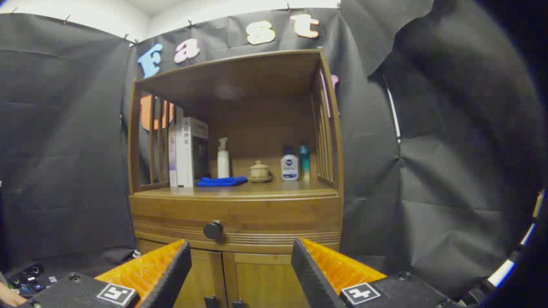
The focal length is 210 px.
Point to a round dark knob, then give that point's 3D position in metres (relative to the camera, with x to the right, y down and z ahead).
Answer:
(213, 230), at (-0.124, 0.186, 0.396)

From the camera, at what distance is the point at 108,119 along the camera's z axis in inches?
43.17

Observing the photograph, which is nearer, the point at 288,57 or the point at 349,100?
the point at 288,57

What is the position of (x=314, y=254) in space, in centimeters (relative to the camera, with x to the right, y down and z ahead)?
(3.0, 7.7, 12.3)

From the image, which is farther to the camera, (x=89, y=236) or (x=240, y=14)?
(x=240, y=14)

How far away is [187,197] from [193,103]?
1.680ft

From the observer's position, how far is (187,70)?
1.696 feet

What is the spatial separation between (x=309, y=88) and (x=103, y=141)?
1319 mm

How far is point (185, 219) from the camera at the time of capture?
0.450 meters

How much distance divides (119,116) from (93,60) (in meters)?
0.607

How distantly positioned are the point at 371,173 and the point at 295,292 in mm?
766

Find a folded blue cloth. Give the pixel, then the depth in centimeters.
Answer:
(220, 181), 67.3 centimeters

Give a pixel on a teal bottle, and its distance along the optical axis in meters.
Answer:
(304, 160), 0.776 meters

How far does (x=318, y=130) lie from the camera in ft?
2.308

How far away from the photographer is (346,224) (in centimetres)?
97.4

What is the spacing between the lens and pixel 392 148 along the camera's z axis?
95.1 cm

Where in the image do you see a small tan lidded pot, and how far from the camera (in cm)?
[259,171], 72.4 cm

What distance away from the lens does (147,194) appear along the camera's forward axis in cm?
47.6

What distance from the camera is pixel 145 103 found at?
4.100 ft

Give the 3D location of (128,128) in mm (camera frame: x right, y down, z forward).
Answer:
(-423, -91, 499)

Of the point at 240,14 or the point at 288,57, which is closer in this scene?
the point at 288,57
